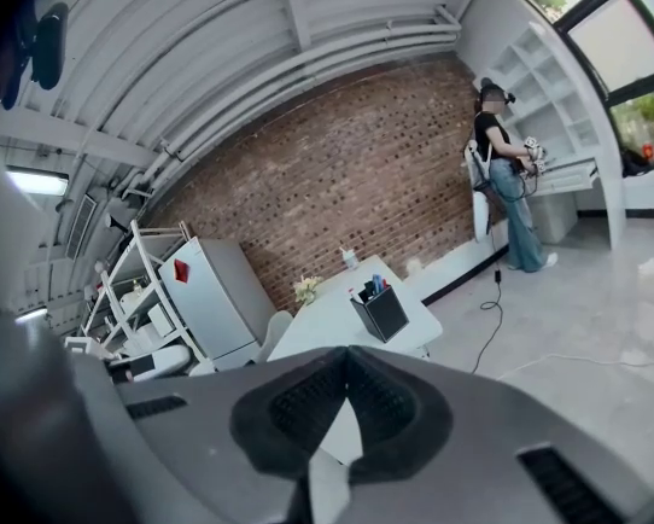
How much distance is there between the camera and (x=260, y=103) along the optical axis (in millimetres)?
1393

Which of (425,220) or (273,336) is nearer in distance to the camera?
(273,336)

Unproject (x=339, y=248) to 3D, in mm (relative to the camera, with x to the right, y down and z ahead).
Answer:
(119, -131, 1719)

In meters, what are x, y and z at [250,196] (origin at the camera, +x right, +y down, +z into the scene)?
(-0.781, -0.651, 1.722)

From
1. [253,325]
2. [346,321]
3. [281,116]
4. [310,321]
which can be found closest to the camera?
[346,321]

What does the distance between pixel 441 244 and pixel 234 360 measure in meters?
2.133

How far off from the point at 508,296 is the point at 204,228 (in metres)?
2.974

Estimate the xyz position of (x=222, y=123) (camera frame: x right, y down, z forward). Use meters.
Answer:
(-1.049, -1.309, 1.395)

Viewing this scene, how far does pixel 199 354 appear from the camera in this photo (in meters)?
1.301

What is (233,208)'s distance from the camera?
1757mm

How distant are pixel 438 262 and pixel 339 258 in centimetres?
101.1

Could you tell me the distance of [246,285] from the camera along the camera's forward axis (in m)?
1.539

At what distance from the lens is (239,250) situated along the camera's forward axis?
66.59 inches

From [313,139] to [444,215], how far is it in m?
1.517

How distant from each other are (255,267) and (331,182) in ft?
3.699

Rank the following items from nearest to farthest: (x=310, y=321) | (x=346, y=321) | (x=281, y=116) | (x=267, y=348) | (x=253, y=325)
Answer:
1. (x=346, y=321)
2. (x=310, y=321)
3. (x=267, y=348)
4. (x=253, y=325)
5. (x=281, y=116)

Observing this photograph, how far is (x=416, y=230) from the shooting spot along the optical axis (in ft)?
5.297

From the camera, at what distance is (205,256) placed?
1.199 metres

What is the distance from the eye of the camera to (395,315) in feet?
1.403

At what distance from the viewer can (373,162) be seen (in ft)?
5.102

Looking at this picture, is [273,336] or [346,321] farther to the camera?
[273,336]

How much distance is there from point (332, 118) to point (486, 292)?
2226 millimetres

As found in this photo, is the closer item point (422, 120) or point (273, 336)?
point (273, 336)
